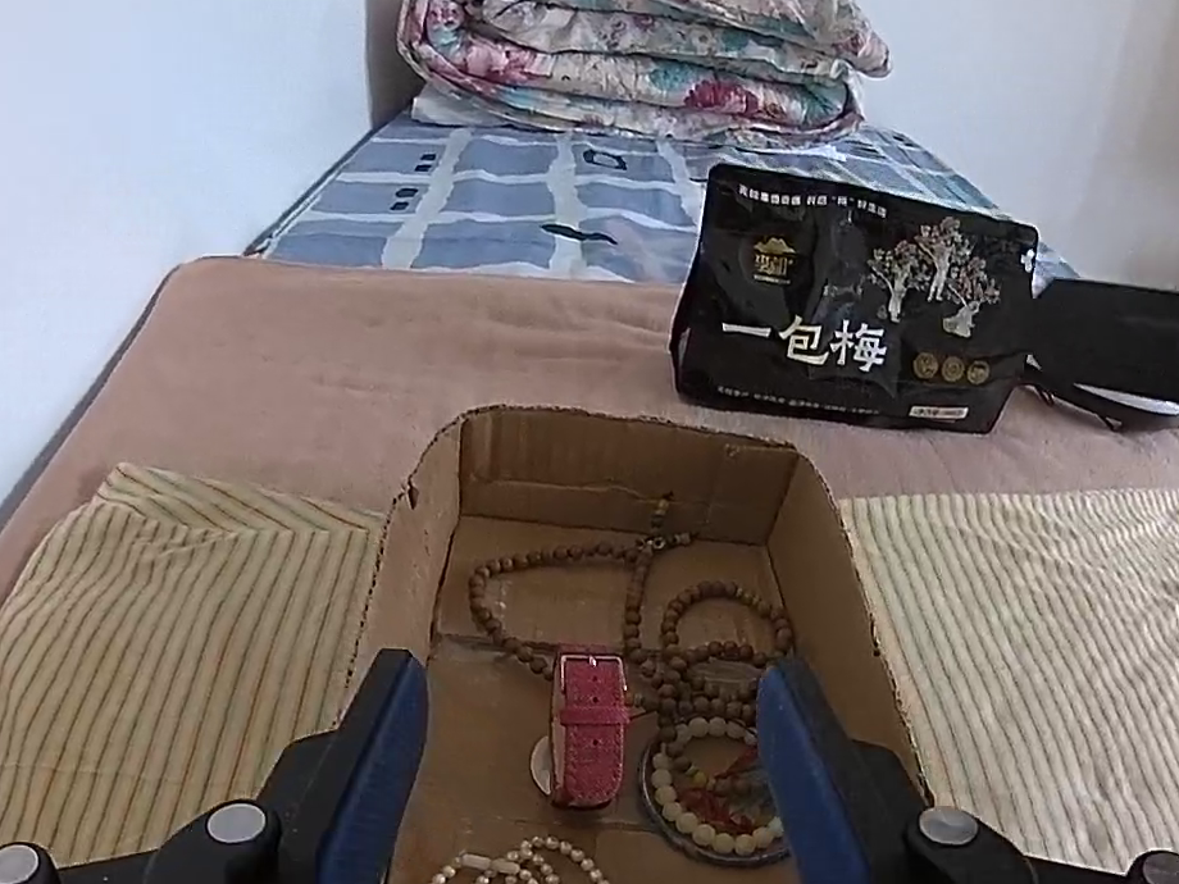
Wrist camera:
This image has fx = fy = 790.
**From this photo, how wide is the pink watch in inches?**
Approximately 1.0 inches.

**I'm trying to tell which is farther from the camera, the pink watch or the striped cloth.**
The striped cloth.

